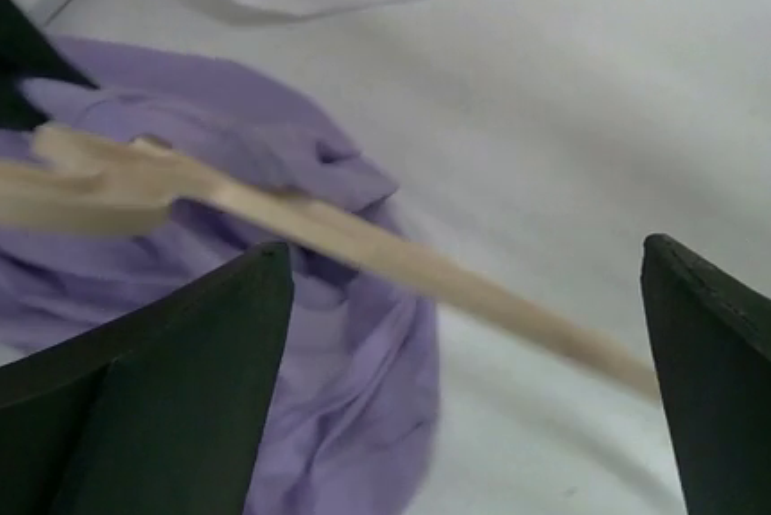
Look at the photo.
- the cloth at 346,447 depth along approach from the jaw tips: 1.4 inches
- end effector lateral offset to the cloth at 346,447: left by 2.6 inches
